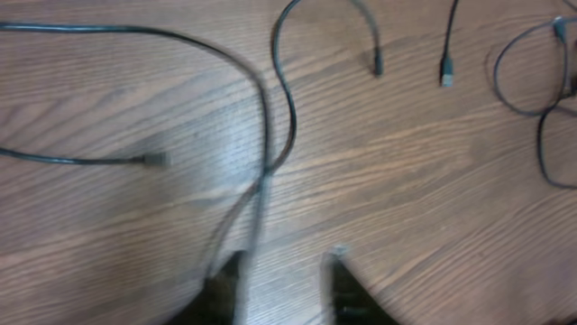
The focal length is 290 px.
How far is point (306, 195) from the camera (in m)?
0.336
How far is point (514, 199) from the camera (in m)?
0.437
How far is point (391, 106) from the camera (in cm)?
37.7
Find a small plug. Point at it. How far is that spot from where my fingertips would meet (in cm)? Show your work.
Where the fingertips would meet: pixel (286, 266), depth ~ 9.5 cm
Small plug: pixel (445, 62), depth ~ 40.4 cm
Ahead = object depth - fingertip depth = 40.4 - 9.5 = 30.9 cm
Right of the fingertips ~ 21.8 cm
Down from the fingertips ~ -17.3 cm
Total distance = sqrt(ahead**2 + right**2 + down**2) = sqrt(30.9**2 + 21.8**2 + (-17.3)**2) = 41.6 cm
